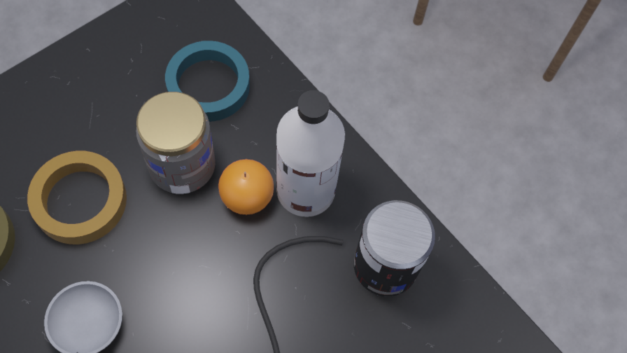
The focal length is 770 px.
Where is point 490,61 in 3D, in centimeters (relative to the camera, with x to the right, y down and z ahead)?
(47.7, -30.8, 207.9)

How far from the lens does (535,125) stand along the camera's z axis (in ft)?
6.574

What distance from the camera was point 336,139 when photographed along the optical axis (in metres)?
0.773

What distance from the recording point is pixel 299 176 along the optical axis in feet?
2.638

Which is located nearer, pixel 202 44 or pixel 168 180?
pixel 168 180

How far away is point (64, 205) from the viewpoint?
896 mm

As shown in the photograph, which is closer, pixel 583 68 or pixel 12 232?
pixel 12 232

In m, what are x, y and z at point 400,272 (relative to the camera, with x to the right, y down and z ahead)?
(0.088, 0.098, 0.784)

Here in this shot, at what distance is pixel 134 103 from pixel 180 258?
21.2 cm

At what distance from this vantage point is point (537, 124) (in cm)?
200.6

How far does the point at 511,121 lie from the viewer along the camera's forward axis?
2006mm

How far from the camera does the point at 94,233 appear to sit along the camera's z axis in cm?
86.5

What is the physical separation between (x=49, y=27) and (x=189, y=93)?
1261 millimetres

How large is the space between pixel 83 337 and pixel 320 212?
0.969 feet

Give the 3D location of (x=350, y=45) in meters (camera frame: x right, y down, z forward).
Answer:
(0.099, -0.351, 2.080)

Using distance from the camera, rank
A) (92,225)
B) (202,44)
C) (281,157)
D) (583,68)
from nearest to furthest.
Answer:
(281,157), (92,225), (202,44), (583,68)

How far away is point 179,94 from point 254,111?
0.142 m

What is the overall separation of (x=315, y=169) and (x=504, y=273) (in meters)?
1.165

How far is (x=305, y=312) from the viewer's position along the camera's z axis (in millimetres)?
857

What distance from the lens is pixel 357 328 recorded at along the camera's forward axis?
852mm

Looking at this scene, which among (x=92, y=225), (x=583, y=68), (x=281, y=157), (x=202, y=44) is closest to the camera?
(x=281, y=157)

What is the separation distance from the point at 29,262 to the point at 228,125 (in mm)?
279
